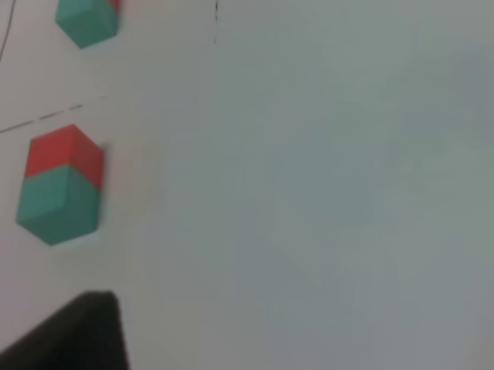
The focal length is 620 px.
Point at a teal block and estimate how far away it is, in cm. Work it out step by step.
Pixel: (58, 203)
Endpoints: (46, 171), (69, 239)
Apparent size = sqrt((69 - 46)^2 + (239 - 171)^2) = 72 px
True size ≈ 5.3 cm
Distance from the camera = focal length * true size / apparent size = 620 * 5.3 / 72 = 45.6 cm
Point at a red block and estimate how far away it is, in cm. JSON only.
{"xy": [63, 146], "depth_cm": 47.7}
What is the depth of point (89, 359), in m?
0.10
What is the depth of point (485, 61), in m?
0.49
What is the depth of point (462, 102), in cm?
47.2
